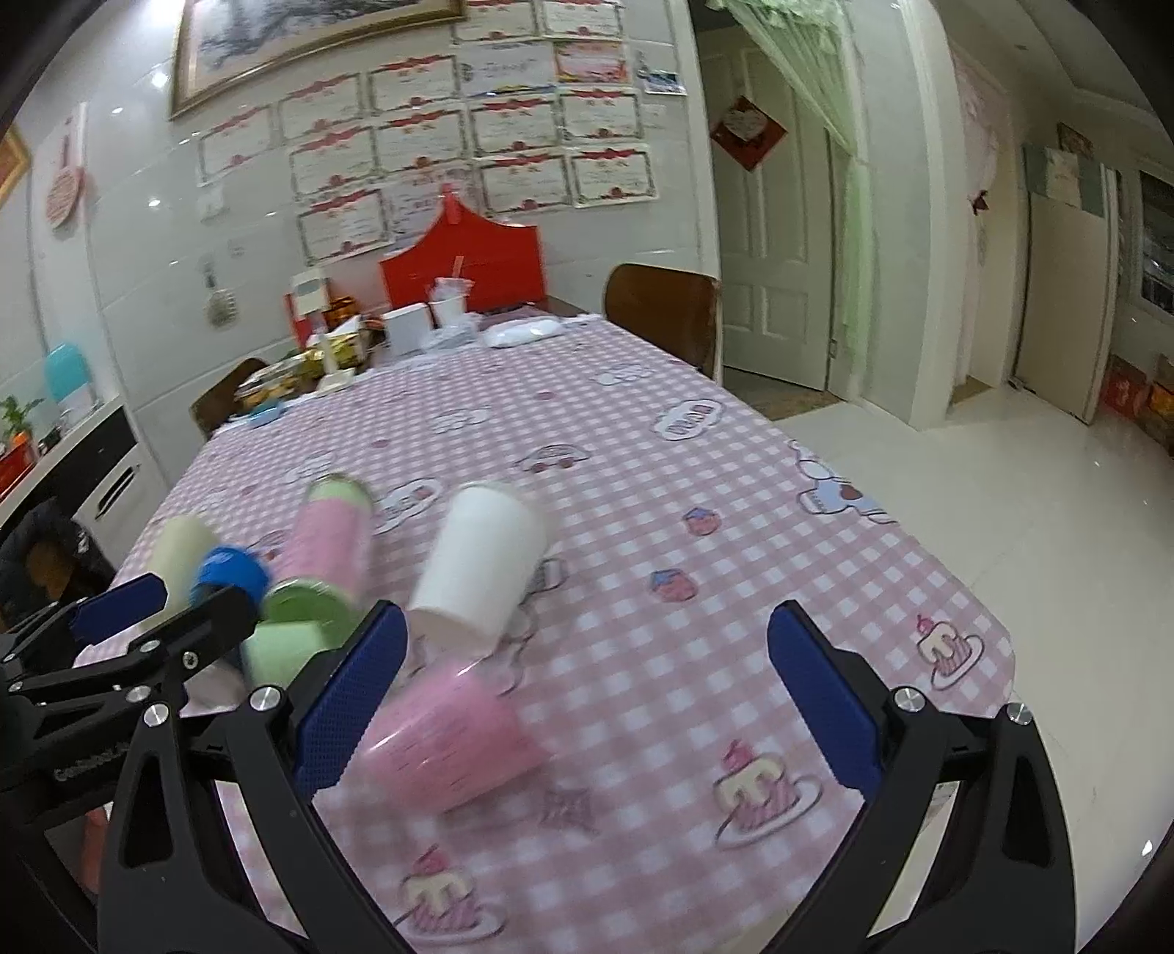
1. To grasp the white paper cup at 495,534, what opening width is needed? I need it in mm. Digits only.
58
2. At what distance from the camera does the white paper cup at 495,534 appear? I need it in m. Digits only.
0.248
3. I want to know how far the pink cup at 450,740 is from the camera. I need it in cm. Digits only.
15.0
